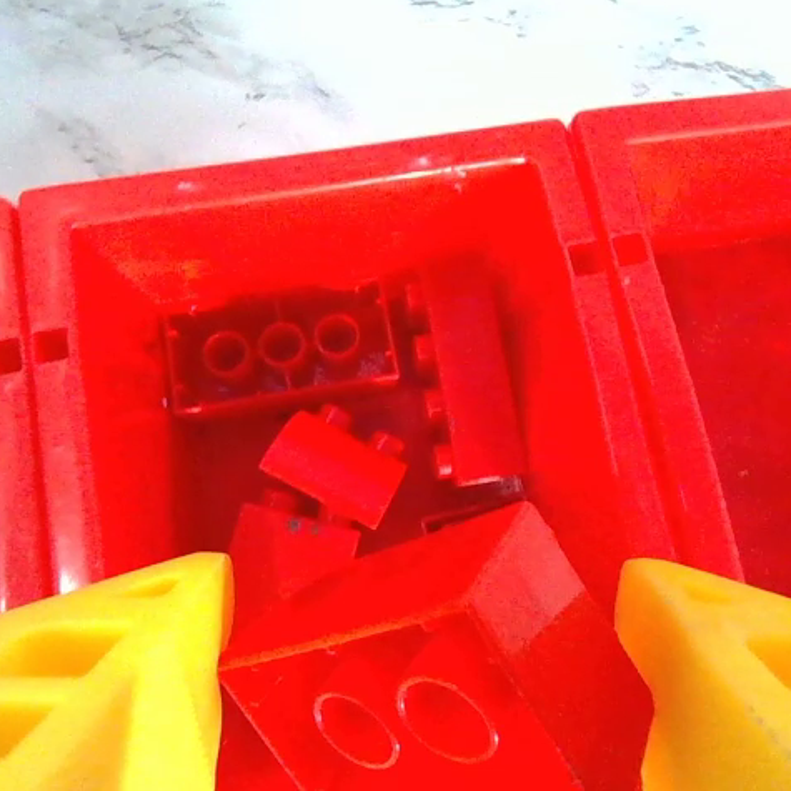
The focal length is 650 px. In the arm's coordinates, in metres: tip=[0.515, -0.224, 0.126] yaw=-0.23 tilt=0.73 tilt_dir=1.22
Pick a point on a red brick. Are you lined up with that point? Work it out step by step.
Red brick: pixel (392, 691)
Where the gripper would land, going straight down: (429, 591)
Error right in the picture: about -0.005 m
Error up in the picture: about -0.014 m
Picture right, in the arm's axes = (cos(yaw), sin(yaw)) = (cos(-0.23), sin(-0.23)) = (0.974, -0.228)
Picture up, in the arm's axes = (-sin(yaw), cos(yaw)) = (0.228, 0.974)
Move = error right * picture right + error up * picture up = -0.005 * (0.974, -0.228) + (-0.014) * (0.228, 0.974) = (-0.008, -0.012) m
Goal = tip + move = (0.515, -0.224) + (-0.008, -0.012) = (0.507, -0.236) m
Distance to move = sqrt((-0.008)^2 + (-0.012)^2) = 0.014 m
Lined up (within 0.02 m)? 0.014 < 0.02, so yes
